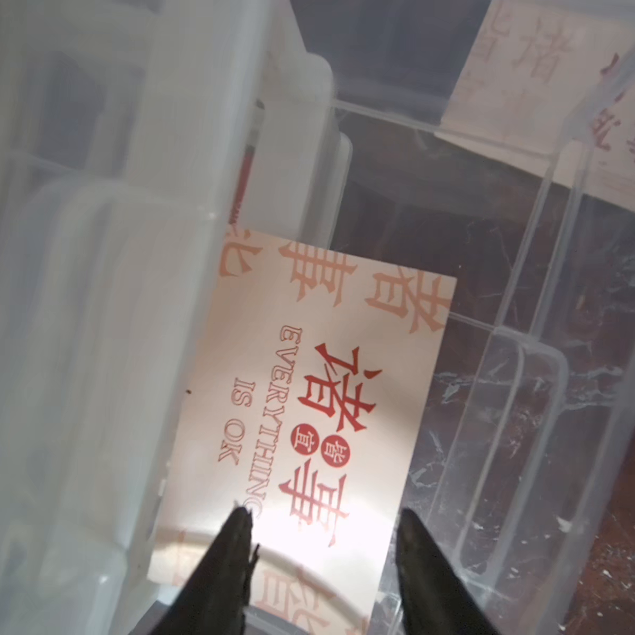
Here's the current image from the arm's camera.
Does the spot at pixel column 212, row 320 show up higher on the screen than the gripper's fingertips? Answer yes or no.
Yes.
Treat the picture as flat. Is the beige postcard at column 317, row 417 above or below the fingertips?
Above.
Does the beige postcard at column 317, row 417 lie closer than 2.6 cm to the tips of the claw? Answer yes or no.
No.
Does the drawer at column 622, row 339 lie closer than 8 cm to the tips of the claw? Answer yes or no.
No.
